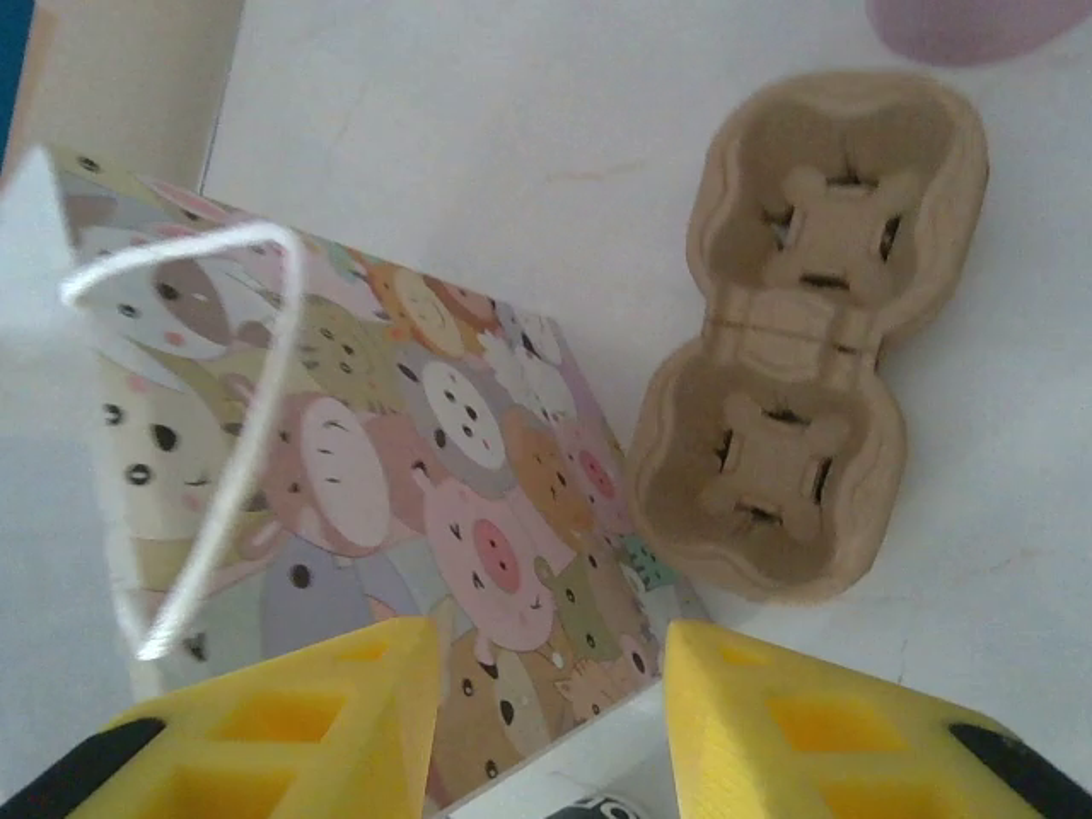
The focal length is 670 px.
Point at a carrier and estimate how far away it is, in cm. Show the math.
Pixel: (804, 410)
Endpoints: (724, 587), (876, 72)
Span in the image = sqrt((876 - 724)**2 + (587 - 72)**2) = 537 px
Real span ~ 21.3 cm
Distance from the camera = focal length * real span / span in the image = 670 * 21.3 / 537 = 26.6 cm
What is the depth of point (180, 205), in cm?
21.1
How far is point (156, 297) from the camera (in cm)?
18.0
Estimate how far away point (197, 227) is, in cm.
20.8
